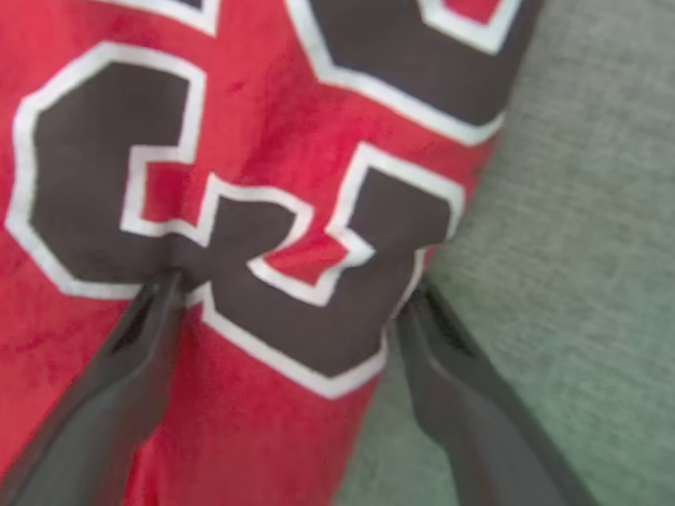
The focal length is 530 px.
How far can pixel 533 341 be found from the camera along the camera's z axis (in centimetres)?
9.4

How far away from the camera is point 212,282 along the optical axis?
9.7cm

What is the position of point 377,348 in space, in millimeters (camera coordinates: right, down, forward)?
(7, 16, 92)

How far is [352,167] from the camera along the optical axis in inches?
3.34

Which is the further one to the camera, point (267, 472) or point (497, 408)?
point (267, 472)

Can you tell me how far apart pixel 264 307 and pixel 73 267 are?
0.040m

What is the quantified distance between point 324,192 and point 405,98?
0.019m

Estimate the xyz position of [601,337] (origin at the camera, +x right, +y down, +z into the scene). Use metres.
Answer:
(0.043, 0.014, 0.092)

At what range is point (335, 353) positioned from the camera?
90mm

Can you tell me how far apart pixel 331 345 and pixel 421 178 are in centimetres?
3.1

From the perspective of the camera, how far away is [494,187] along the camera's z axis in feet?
0.300

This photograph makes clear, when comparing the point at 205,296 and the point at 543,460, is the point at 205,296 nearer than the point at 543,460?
No

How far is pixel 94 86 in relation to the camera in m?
0.087

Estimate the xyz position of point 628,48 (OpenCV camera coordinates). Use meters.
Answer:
(0.045, -0.032, 0.087)

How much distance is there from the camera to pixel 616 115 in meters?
0.088

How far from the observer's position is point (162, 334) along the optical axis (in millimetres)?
87

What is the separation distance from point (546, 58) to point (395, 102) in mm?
27

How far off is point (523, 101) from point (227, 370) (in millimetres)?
69

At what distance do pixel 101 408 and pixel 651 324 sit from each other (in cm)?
8.7

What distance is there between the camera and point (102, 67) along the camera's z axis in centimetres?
8.6
